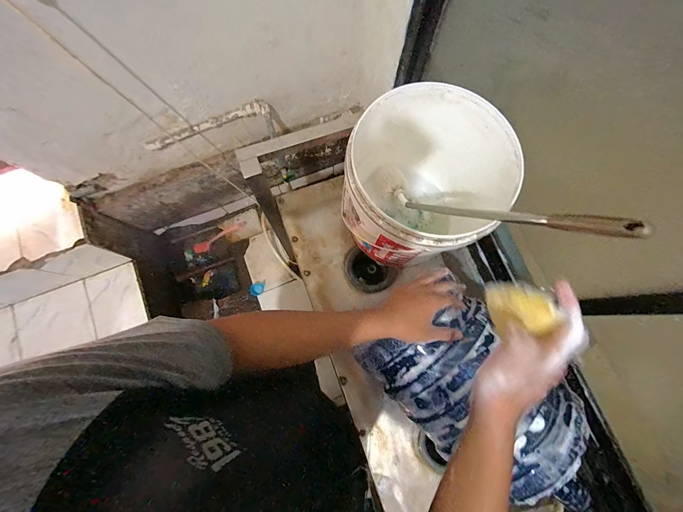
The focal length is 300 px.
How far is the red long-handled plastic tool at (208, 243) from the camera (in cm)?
157.5
